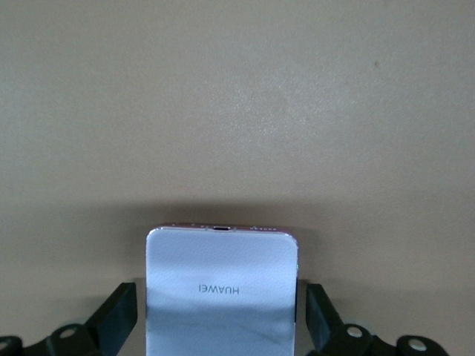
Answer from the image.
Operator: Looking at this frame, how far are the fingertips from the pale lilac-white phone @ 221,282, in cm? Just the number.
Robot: 3.3
